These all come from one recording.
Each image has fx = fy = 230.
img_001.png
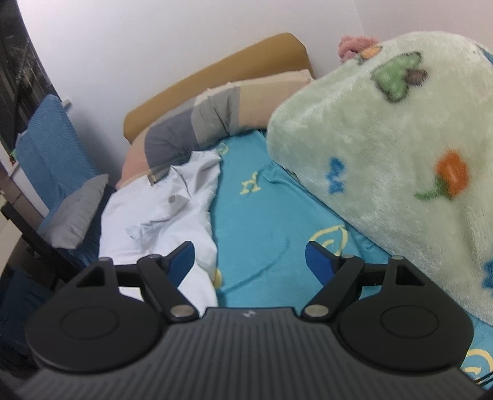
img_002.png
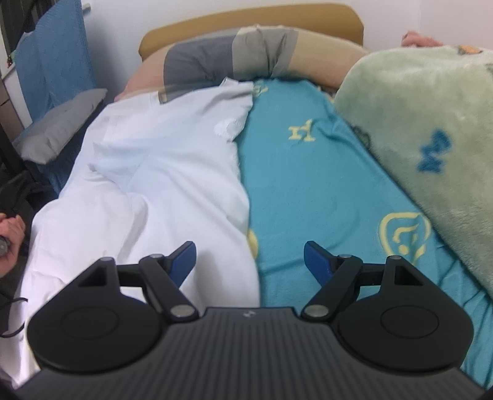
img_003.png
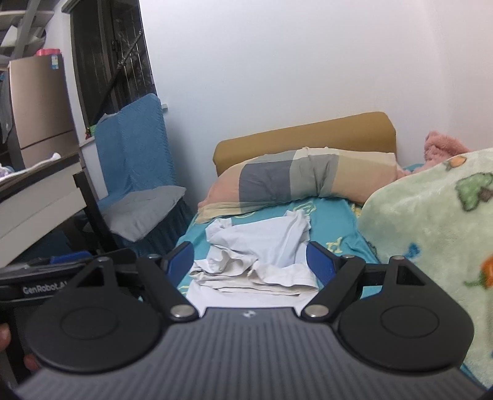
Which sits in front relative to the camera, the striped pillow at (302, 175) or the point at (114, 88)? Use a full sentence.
Of the striped pillow at (302, 175) and the point at (114, 88), nearest the camera position is the striped pillow at (302, 175).
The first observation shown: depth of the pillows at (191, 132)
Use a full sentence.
The image puts the pillows at (191, 132) at a depth of 59.7 centimetres.
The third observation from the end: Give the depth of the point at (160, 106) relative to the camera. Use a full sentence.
The camera sees the point at (160, 106) at a depth of 82.9 centimetres.
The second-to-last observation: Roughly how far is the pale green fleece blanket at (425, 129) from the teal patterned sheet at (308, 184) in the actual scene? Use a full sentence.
From the pale green fleece blanket at (425, 129) to the teal patterned sheet at (308, 184) it is 14.9 centimetres.
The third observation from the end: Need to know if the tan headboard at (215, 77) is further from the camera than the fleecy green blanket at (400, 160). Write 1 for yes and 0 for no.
1
